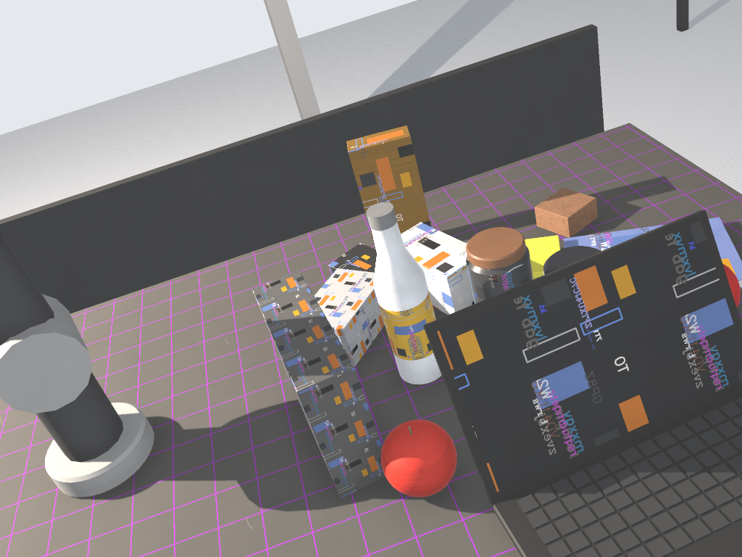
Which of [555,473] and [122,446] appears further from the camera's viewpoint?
[122,446]

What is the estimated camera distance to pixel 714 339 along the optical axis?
0.74 meters

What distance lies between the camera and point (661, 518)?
2.157 feet

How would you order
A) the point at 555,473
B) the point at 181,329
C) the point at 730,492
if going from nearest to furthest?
the point at 730,492
the point at 555,473
the point at 181,329

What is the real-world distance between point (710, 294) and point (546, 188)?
1.563ft

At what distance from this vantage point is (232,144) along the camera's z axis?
128.3 centimetres

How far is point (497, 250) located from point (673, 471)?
30.2cm

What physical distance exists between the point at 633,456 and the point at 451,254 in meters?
0.36

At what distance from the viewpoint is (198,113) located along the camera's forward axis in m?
4.35

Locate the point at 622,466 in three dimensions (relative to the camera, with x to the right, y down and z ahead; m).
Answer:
(0.243, 0.182, 0.711)

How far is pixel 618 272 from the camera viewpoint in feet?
2.36

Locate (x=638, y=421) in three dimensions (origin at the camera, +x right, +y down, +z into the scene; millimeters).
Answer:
(267, 143, 734)

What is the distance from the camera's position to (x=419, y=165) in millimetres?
1376

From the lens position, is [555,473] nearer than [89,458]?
Yes

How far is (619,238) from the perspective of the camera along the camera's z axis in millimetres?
1006

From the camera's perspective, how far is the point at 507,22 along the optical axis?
170.64 inches

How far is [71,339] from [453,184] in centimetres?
70.9
